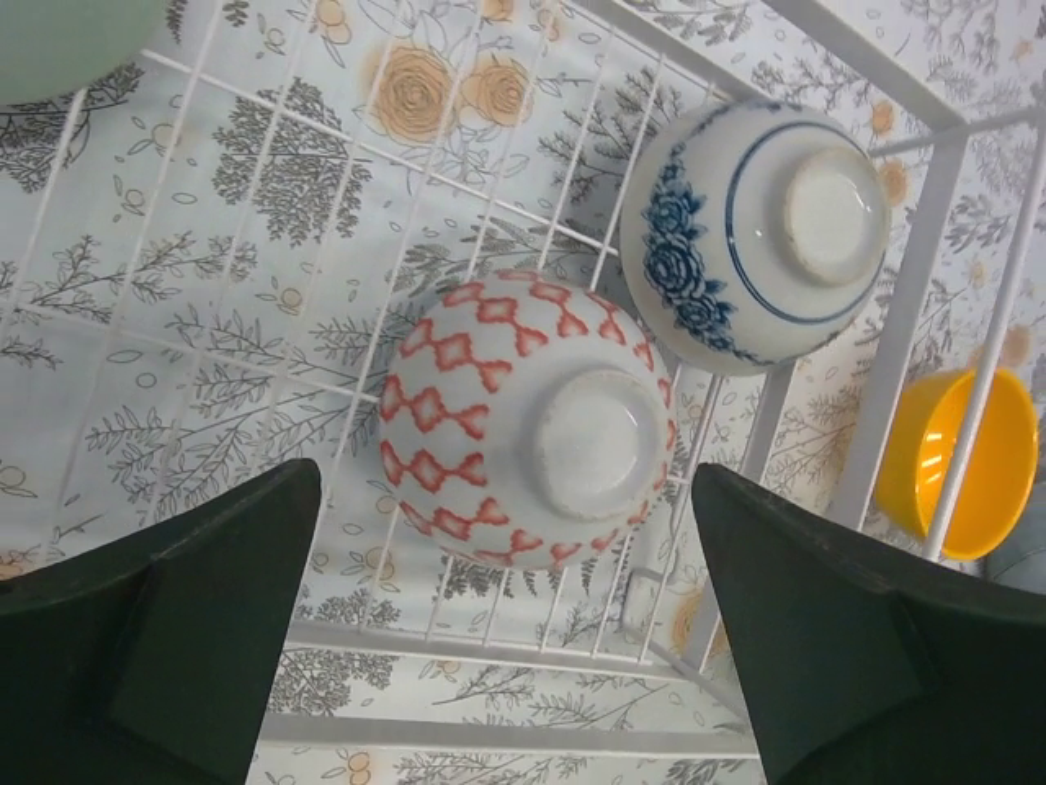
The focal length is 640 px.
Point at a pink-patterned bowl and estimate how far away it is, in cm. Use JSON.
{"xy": [528, 426], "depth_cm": 19.2}
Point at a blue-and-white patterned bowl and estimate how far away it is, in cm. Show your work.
Position in the image: (757, 213)
Edge pixels: (755, 100), (755, 372)
Size in pixels = 372 − 100 = 272 px
Real size ≈ 10.5 cm
Distance from the camera = focal length × real size / size in pixels = 640 × 10.5 / 272 = 24.7 cm
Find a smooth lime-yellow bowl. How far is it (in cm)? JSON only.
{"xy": [1001, 473], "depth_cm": 38.7}
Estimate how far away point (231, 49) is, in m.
0.24
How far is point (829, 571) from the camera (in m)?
0.09
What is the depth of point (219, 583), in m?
0.10
